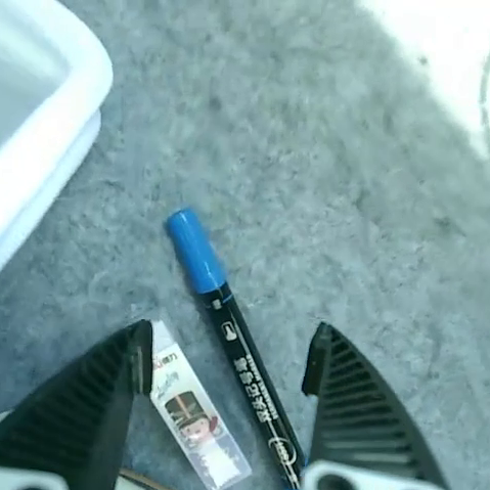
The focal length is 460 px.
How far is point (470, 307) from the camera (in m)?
0.16
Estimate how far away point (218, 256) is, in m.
0.15
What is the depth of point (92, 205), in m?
0.14
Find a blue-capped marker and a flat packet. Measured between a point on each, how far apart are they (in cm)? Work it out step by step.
Blue-capped marker: pixel (245, 358), depth ≈ 14.6 cm
Flat packet: pixel (193, 414), depth ≈ 14.3 cm
Offset in the image plane ≈ 2.3 cm
Depth offset = 14.6 - 14.3 = 0.3 cm
Total distance = √(offset in the image plane² + depth offset²) = √(2.3² + 0.3²) = 2.3 cm
